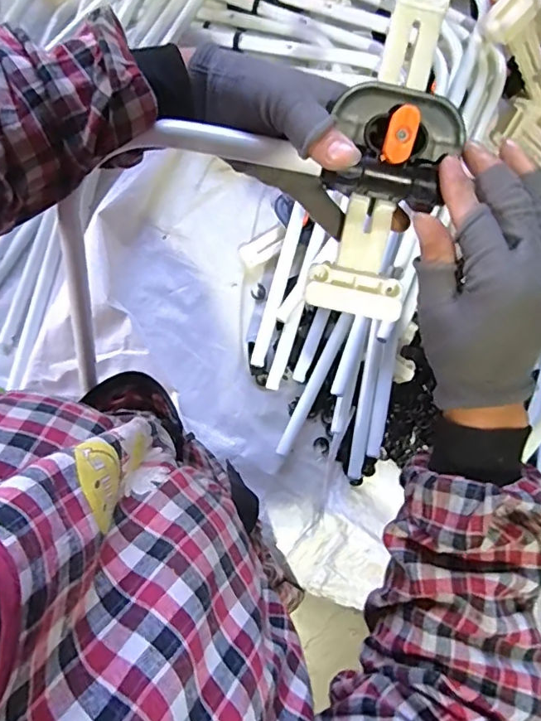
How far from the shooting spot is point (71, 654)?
18.3cm

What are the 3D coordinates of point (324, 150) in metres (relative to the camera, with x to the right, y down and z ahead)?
(0.030, -0.116, 0.290)

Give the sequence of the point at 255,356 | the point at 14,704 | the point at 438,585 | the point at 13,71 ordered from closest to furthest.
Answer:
the point at 14,704 → the point at 13,71 → the point at 438,585 → the point at 255,356

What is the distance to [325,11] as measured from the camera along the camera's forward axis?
26.65 inches

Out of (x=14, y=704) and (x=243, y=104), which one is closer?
(x=14, y=704)

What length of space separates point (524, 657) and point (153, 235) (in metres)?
0.590

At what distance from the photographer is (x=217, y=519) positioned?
10.48 inches

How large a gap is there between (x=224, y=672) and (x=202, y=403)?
0.463 meters

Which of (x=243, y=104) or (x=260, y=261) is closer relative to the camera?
(x=243, y=104)

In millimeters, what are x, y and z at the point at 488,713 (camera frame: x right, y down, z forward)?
(120, 193, 295)

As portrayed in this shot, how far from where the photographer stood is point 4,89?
271 mm

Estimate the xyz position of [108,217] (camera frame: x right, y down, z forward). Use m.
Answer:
(-0.192, -0.170, 0.632)

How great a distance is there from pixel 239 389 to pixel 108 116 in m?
0.415

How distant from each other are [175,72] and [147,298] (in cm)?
38.8

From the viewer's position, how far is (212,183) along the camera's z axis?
0.710 metres

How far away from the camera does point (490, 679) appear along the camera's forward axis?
0.307 meters

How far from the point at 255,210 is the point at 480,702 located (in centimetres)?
58.3

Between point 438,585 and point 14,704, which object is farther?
point 438,585

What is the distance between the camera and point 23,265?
66.5 cm

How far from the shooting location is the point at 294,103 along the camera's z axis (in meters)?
0.293

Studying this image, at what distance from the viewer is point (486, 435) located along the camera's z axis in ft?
1.051

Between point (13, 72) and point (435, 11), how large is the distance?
0.240 metres

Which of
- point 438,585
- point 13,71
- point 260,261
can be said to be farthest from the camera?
point 260,261
